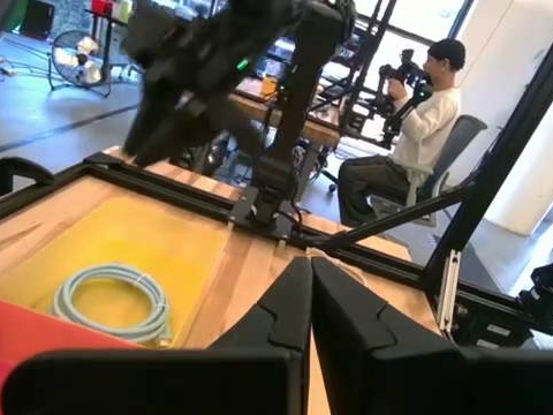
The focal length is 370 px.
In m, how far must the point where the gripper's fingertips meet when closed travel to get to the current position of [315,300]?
0.024

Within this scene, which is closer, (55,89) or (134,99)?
(55,89)

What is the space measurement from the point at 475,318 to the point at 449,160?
1722 millimetres

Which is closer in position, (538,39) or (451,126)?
(451,126)

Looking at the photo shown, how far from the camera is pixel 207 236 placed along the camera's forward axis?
0.682 m

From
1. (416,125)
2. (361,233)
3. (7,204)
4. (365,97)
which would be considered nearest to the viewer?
(7,204)

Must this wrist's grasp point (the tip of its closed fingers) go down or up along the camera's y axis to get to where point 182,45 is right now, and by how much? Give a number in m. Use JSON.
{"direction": "up", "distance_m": 0.159}

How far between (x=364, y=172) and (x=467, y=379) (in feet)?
8.375

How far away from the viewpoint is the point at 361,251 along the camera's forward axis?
2.608ft

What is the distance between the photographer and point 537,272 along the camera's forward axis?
30.52 inches

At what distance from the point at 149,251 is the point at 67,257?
0.128m

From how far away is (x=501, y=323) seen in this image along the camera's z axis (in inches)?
29.80

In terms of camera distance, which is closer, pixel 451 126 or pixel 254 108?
pixel 254 108

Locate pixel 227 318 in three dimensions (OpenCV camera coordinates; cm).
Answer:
(-6.8, 15.5, 51.8)

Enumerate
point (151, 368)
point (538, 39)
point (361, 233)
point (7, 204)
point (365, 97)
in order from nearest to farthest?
point (151, 368), point (7, 204), point (361, 233), point (365, 97), point (538, 39)

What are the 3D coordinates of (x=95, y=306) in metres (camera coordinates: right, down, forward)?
(-0.225, 0.122, 0.459)

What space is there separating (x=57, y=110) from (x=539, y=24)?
15.893 ft

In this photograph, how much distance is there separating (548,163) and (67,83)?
5.220 m

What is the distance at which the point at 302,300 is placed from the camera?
0.076 m

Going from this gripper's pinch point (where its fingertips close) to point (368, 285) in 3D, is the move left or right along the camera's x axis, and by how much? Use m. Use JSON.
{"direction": "right", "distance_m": 0.165}

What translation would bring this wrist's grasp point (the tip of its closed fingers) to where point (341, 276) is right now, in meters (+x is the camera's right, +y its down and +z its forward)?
(0.005, -0.004, -0.019)

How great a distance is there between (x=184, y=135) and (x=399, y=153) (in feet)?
7.275

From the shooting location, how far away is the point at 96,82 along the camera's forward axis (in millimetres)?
4288

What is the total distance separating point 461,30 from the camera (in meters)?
4.075

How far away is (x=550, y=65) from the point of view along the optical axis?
1.903ft

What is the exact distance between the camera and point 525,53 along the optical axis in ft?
12.874

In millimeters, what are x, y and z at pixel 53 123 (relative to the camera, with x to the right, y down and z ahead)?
(-1857, -695, 3098)
